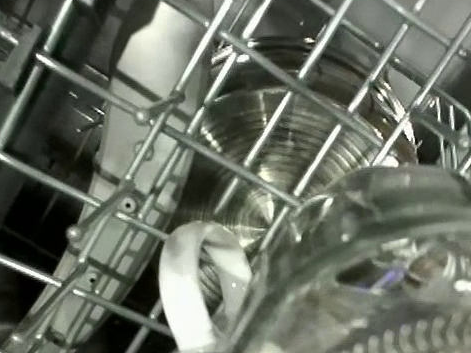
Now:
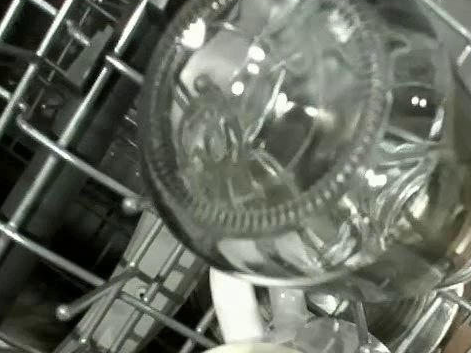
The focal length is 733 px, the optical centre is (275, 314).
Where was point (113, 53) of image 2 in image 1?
[43, 51]
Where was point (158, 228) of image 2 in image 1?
[108, 218]
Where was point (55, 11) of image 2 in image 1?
out of view
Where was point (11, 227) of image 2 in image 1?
out of view
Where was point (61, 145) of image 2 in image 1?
out of view
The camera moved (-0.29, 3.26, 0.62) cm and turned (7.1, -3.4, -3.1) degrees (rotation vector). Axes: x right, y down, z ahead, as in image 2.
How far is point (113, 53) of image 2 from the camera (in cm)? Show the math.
In image 1: (43, 51)
Lens distortion: small
Corrected for the turn = (43, 51) rotated by (-7.1, 3.4, 3.1) degrees = (109, 143)
Disparity in y = 143 − 53 = 90 px
Pixels from centre = 143 − 314 = -171 px
Depth = (focal length × move down − pixels from centre × move ahead) ÷ disparity = (733 × 3.26 − (-171) × 0.62) ÷ 90 = (2389.58 − (-106.02)) ÷ 90 = 2495.6 ÷ 90 = 27.7 cm
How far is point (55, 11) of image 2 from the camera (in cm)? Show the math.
In image 1: out of view, so can't triangulate
Depth by eye ≈ 30.6 cm
